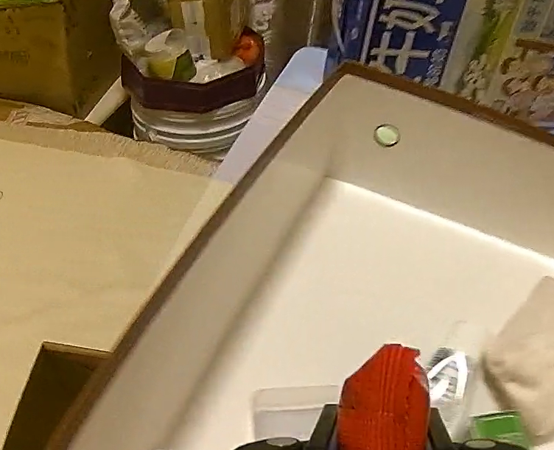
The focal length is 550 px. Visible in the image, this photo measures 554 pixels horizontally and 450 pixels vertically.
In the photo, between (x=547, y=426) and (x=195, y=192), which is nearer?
(x=547, y=426)

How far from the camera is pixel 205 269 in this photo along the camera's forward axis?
0.28 m

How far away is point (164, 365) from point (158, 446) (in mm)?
60

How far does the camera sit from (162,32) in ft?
3.40

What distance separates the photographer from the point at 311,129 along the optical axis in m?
0.38

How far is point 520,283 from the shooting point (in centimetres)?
40.8

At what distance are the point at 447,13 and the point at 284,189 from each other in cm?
23.9

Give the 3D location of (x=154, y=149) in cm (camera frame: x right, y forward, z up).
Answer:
(-22.0, 95.6, 13.5)

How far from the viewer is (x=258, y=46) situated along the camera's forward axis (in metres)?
1.15

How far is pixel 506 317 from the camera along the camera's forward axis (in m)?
0.38

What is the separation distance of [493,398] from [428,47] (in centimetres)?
32.4

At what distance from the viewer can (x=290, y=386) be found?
336 millimetres

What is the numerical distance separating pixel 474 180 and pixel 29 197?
731mm

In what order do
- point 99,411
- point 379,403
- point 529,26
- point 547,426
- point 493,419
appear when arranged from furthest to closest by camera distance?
point 529,26
point 547,426
point 493,419
point 99,411
point 379,403

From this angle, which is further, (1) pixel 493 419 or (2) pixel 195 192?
(2) pixel 195 192

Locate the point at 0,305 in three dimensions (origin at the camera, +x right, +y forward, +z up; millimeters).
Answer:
(-397, 702, -100)

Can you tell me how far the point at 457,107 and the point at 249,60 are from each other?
30.87 inches

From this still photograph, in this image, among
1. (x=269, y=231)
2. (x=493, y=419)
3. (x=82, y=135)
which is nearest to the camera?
(x=493, y=419)

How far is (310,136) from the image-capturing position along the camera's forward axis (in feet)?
1.28

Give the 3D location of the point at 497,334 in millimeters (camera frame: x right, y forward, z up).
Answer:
(160, 371, -79)

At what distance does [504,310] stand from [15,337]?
0.60m

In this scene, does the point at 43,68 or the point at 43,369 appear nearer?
the point at 43,369

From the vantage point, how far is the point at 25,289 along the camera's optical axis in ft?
2.38
